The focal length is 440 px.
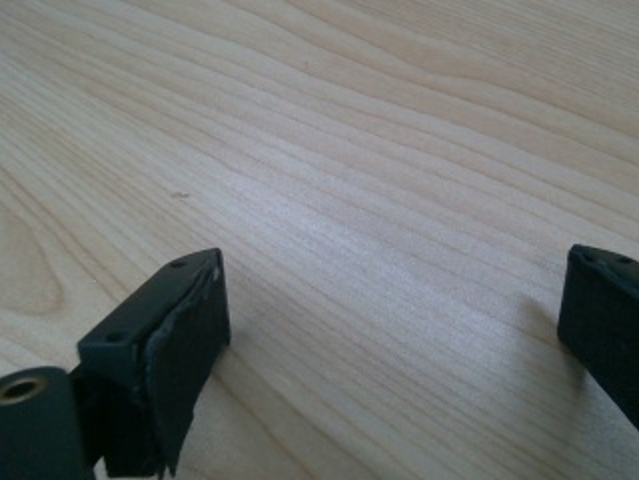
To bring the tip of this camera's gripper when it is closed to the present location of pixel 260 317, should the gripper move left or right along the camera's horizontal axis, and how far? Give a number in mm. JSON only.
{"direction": "left", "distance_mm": 33}

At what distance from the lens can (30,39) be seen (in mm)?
164

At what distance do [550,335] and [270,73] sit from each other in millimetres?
116

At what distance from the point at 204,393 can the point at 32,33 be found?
0.149 metres

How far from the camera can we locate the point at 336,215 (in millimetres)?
118

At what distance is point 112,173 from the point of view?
131mm

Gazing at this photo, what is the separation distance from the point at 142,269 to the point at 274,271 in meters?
0.034

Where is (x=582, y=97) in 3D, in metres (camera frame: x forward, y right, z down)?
(0.132, 0.085, -0.046)

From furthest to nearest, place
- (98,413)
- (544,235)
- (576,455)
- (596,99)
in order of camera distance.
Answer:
1. (596,99)
2. (544,235)
3. (576,455)
4. (98,413)

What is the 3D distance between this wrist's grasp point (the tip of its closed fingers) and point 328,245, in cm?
1.8

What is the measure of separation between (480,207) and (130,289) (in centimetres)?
9.3

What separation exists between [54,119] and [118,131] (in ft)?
0.073

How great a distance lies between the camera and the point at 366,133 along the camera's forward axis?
13.1 cm

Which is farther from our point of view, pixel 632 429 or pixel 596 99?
pixel 596 99

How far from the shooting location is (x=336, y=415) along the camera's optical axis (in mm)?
94

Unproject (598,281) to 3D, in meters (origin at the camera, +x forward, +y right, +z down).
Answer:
(0.072, 0.049, 0.007)

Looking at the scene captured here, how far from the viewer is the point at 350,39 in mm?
153

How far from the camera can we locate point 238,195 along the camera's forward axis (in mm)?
124

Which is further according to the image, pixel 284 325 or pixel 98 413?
pixel 284 325

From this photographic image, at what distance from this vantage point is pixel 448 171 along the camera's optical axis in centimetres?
12.2

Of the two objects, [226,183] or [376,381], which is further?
[226,183]

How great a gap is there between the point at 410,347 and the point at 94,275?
8.1 centimetres

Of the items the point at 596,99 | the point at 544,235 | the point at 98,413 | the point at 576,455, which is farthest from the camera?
the point at 596,99

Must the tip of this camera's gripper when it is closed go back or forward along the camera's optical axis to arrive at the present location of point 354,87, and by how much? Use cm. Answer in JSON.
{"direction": "forward", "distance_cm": 3.0}

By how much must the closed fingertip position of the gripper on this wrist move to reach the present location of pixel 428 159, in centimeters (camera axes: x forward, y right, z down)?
(1.3, 1.3, -3.0)

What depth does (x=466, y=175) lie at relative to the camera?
12.1cm

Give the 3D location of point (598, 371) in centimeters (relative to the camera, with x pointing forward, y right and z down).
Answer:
(7.4, 5.0, 2.4)
